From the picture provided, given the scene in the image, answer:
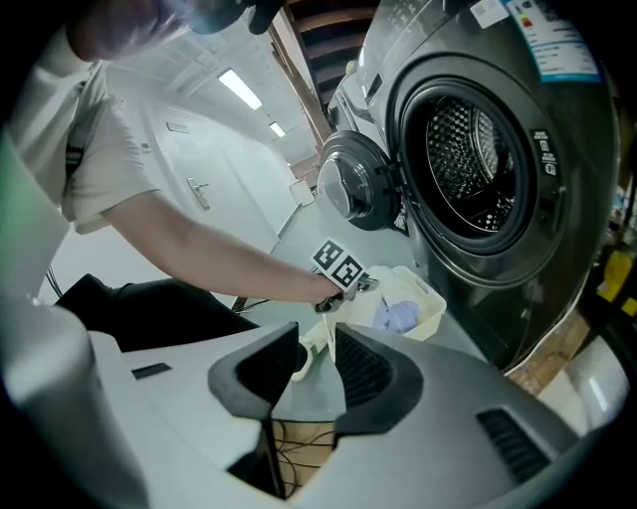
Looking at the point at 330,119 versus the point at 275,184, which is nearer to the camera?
the point at 330,119

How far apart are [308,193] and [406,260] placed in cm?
352.9

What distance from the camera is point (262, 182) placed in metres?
2.424

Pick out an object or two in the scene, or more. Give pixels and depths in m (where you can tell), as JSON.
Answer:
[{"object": "lilac garment", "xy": [398, 316]}, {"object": "basket", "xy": [430, 297], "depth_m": 0.398}]

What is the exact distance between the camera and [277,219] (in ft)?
8.218

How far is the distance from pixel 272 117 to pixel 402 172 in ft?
12.888

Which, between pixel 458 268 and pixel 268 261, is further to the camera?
pixel 458 268

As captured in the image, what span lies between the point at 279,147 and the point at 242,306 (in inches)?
158.70

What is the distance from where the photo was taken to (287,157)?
11.895 ft

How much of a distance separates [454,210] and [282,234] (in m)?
2.302

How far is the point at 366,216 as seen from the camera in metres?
0.643

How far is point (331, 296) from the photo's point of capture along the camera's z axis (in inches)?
12.79

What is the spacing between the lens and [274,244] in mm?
2080

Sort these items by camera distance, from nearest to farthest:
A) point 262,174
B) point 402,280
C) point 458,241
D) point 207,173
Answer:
1. point 458,241
2. point 402,280
3. point 207,173
4. point 262,174

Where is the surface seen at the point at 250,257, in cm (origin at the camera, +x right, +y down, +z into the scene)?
(-11.0, 0.7, 22.7)

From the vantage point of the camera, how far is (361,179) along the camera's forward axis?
52.2 cm

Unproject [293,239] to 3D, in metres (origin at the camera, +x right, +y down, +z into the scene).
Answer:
(-0.358, -0.197, 2.037)

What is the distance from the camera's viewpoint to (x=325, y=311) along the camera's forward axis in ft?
1.091
